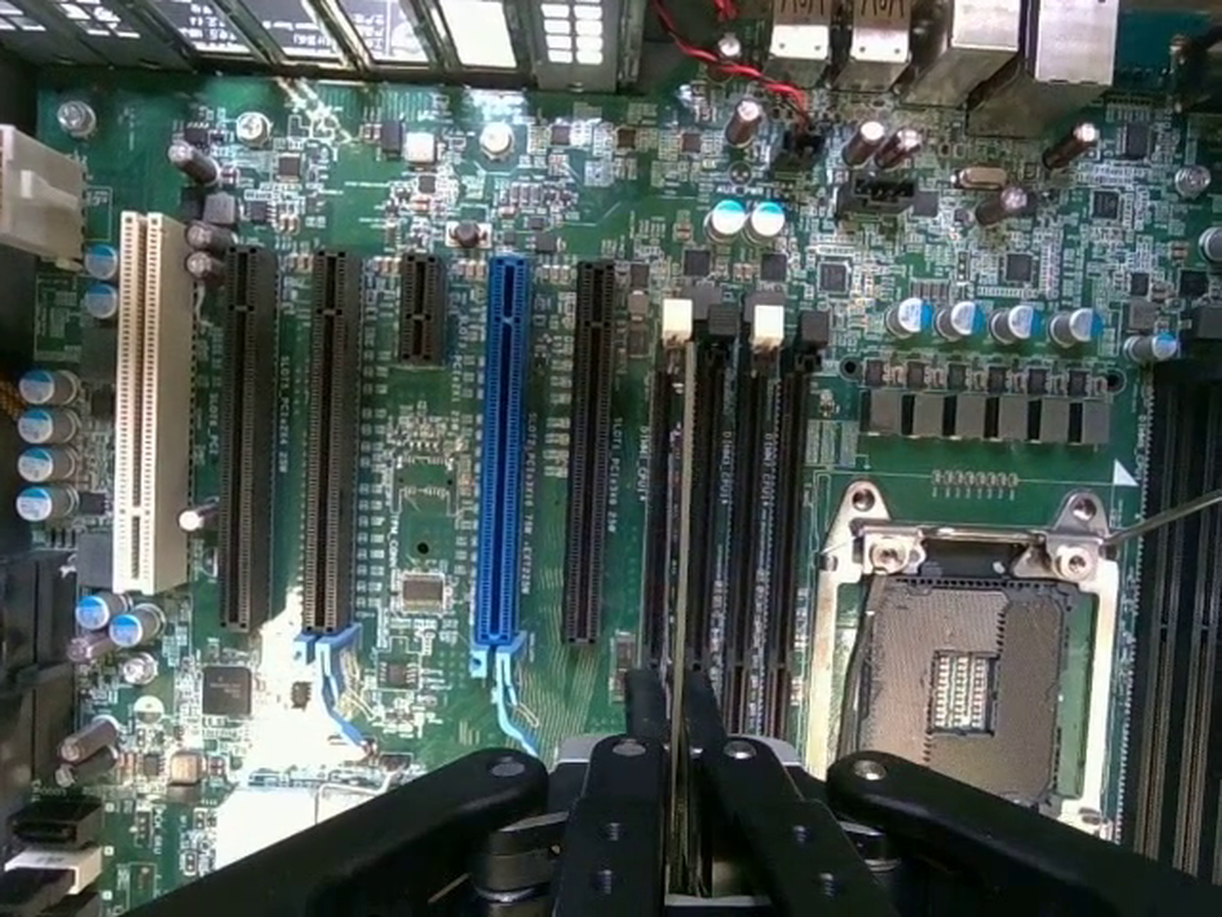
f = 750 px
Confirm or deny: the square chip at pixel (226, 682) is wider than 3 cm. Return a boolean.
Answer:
False
